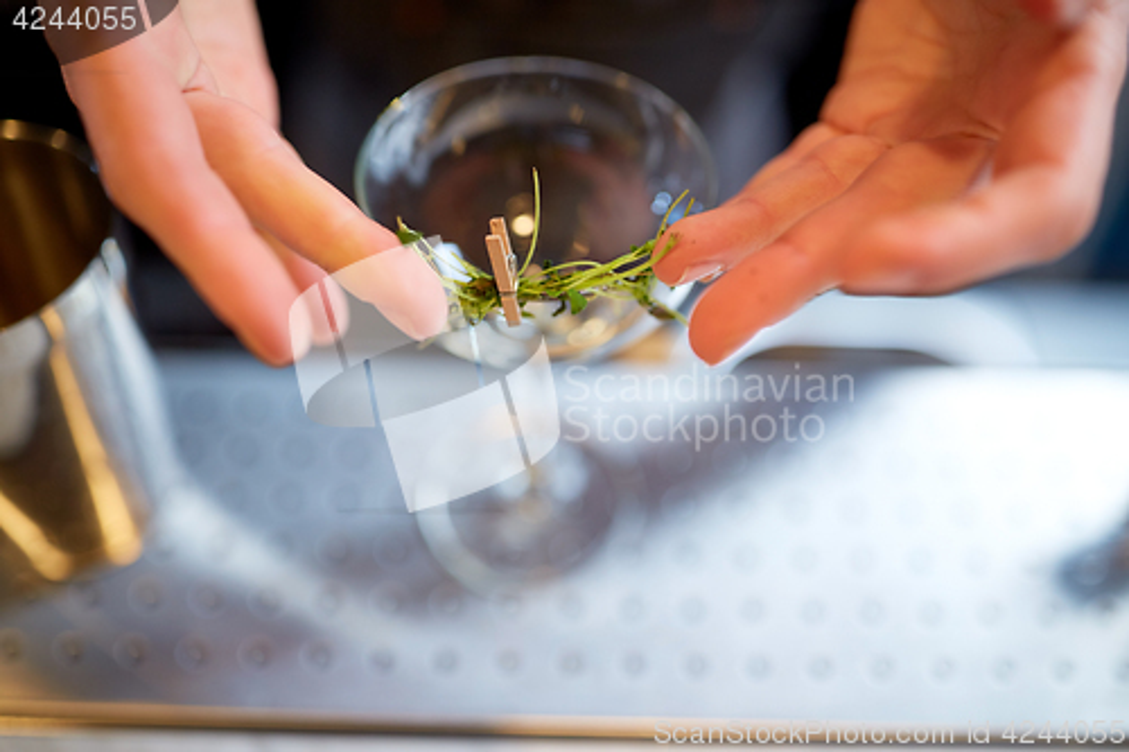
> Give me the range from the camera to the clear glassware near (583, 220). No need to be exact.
~282 mm
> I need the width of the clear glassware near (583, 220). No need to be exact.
~104 mm
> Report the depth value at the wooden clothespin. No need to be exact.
~199 mm
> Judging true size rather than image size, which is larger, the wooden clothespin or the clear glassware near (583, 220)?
the clear glassware
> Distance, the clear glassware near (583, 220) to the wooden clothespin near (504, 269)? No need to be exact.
~88 mm
